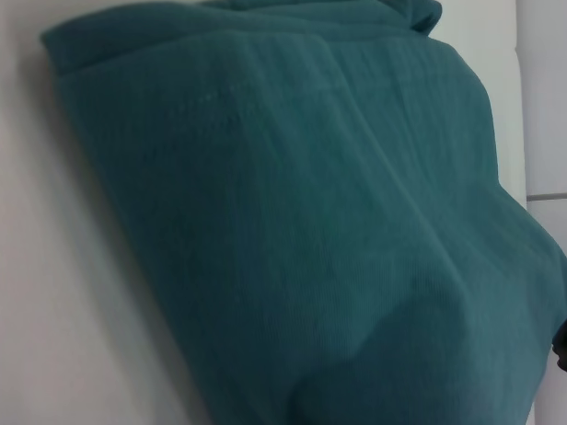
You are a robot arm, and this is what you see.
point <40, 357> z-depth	130 mm.
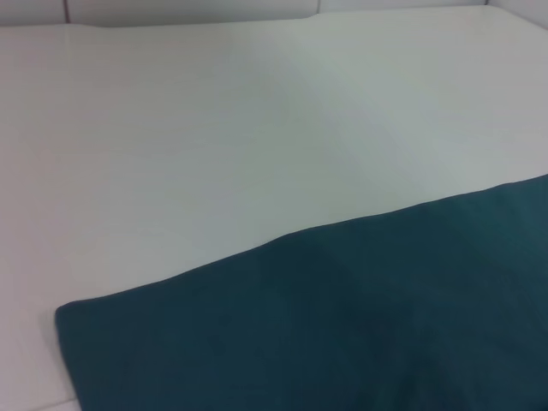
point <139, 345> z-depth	328 mm.
